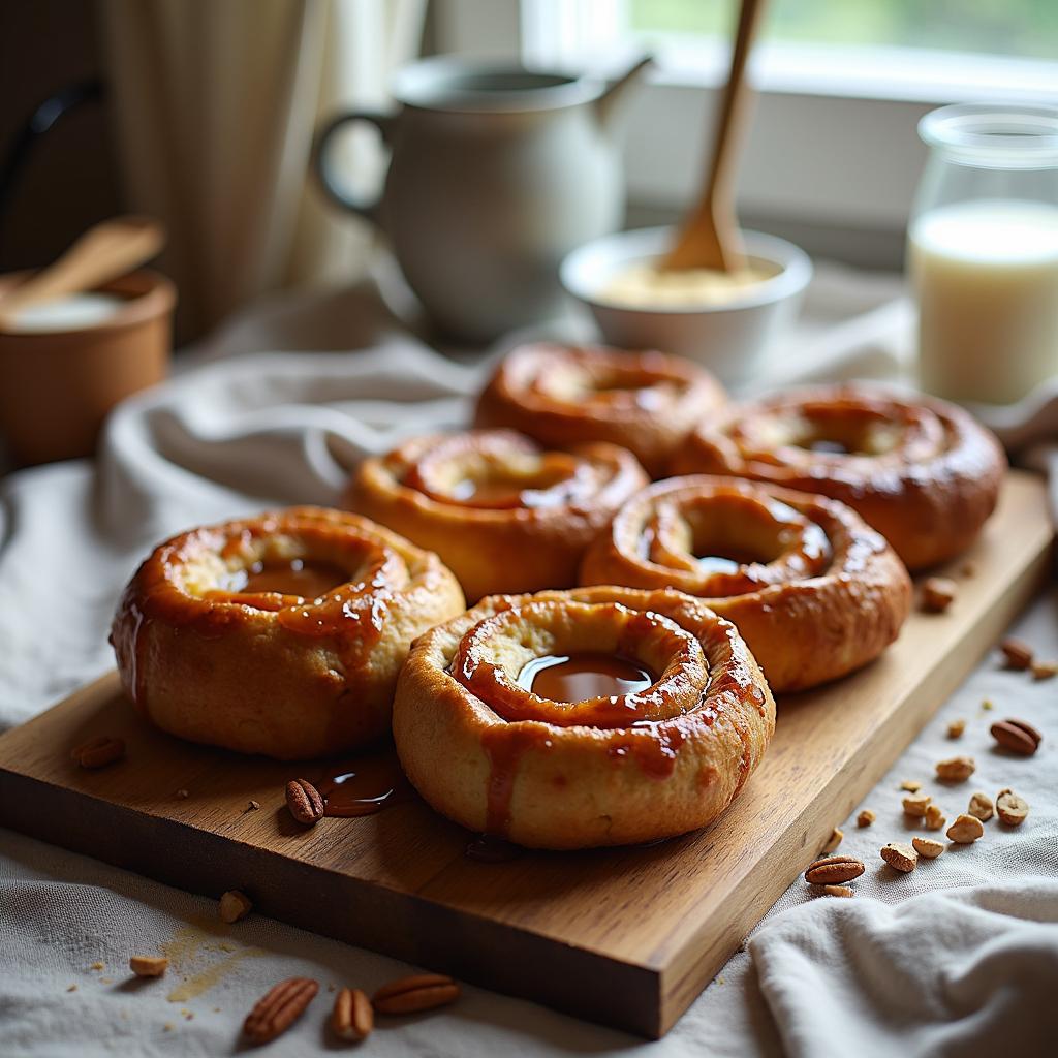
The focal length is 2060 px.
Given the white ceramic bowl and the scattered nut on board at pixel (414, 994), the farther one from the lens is the white ceramic bowl.
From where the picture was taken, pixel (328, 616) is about 620mm away.
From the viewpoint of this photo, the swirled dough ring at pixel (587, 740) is 568mm away.
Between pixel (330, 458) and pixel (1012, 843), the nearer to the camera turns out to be pixel (1012, 843).
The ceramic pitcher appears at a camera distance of 857mm.
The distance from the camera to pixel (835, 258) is 969mm.
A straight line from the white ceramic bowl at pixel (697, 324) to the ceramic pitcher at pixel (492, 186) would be 106mm long.
